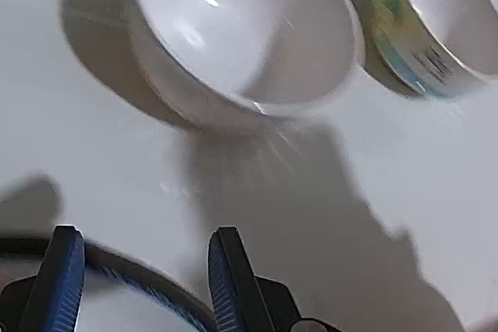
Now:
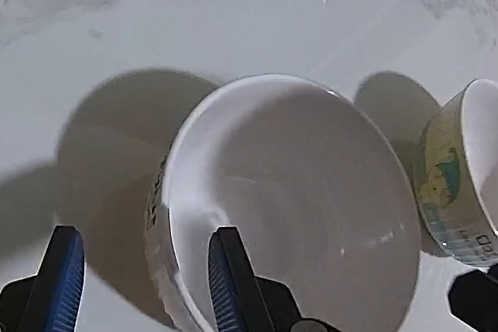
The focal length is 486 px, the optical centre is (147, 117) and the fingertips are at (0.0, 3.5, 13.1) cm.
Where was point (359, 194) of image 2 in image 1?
[306, 9]
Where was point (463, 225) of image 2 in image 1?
[413, 48]
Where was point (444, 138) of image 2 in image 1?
out of view
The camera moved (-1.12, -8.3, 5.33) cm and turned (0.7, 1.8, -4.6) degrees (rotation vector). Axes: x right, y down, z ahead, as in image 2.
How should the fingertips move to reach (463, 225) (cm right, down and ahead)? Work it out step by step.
Match in image 1: (413, 48)
Lens distortion: too large to triangulate
Depth by eye ~ 21.0 cm
Right of the camera ~ 16.5 cm
Down from the camera ~ 5.7 cm
Offset = (right, down, depth) - fingertips = (16.5, 5.7, 21.0) - (0.0, 3.5, 13.1) = (16.5, 2.2, 7.9) cm
If I closed now, would that point be between the fingertips? no
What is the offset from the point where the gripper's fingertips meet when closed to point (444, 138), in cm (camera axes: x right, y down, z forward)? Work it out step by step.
Match in image 1: out of view, so can't triangulate
Depth by eye ~ 22.6 cm
Right of the camera ~ 16.0 cm
Down from the camera ~ 1.1 cm
Offset = (right, down, depth) - fingertips = (16.0, 1.1, 22.6) - (0.0, 3.5, 13.1) = (16.0, -2.4, 9.5) cm
If I closed now, would that point be between the fingertips? no
